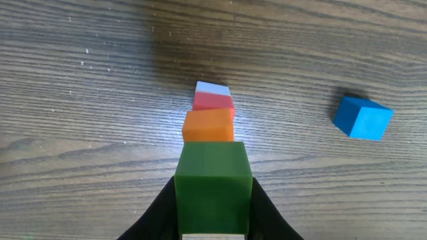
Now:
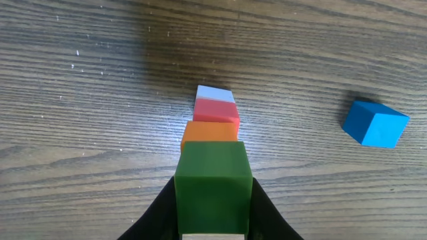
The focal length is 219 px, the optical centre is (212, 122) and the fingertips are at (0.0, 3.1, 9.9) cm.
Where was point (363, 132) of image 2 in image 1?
[351, 125]
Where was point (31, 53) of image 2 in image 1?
[45, 51]
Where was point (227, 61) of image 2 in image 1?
[224, 59]
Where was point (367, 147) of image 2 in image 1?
[357, 140]
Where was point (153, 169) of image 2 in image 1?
[155, 161]
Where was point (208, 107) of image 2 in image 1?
[206, 102]
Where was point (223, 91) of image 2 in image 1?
[220, 87]
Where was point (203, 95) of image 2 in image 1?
[202, 91]
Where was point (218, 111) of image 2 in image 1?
[216, 105]
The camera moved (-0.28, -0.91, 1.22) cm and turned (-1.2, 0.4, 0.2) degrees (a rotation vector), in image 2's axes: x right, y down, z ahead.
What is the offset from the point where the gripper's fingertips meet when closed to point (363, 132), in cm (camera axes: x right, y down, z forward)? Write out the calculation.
Same point in image 1: (351, 125)
Lens distortion: small
Without the rotation = (351, 125) rotated by (1.2, -0.4, -0.2) degrees = (349, 120)
Shift in x = 349 − 363 = -14 px
Pixels from centre = 349 − 212 = 137 px
Depth = (focal length × move right − pixels from centre × move ahead) ÷ shift = (219 × (-0.28) − 137 × 1.22) ÷ (-14) = (-61.32 − 167.14) ÷ (-14) = -228.46 ÷ (-14) = 16.3 cm
Right of the camera ≈ 11.4 cm
Down from the camera ≈ 0.7 cm
From the fingertips = (right, down, depth) − fingertips = (11.4, 0.7, 16.3) − (0.0, 3.1, 9.9) = (11.4, -2.4, 6.4) cm
Would closing now pinch that exact spot? no
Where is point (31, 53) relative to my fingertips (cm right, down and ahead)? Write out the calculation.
Same point in image 1: (45, 51)
Lens distortion: small
Without the rotation = (45, 51) rotated by (1.2, -0.4, -0.2) degrees = (41, 46)
Shift in x = 41 − 31 = 10 px
Pixels from centre = 41 − 212 = -171 px
Depth = (focal length × move right − pixels from centre × move ahead) ÷ shift = (219 × (-0.28) − (-171) × 1.22) ÷ 10 = (-61.32 − (-208.62)) ÷ 10 = 147.3 ÷ 10 = 14.7 cm
Right of the camera = (x − centre x) × depth ÷ focal length = (31 − 212) × 14.7 ÷ 219 = -12.1 cm
Down from the camera = (y − centre y) × depth ÷ focal length = (53 − 122) × 14.7 ÷ 219 = -4.6 cm
From the fingertips = (right, down, depth) − fingertips = (-12.1, -4.6, 14.7) − (0.0, 3.1, 9.9) = (-12.1, -7.7, 4.8) cm
Would closing now pinch that exact spot? no
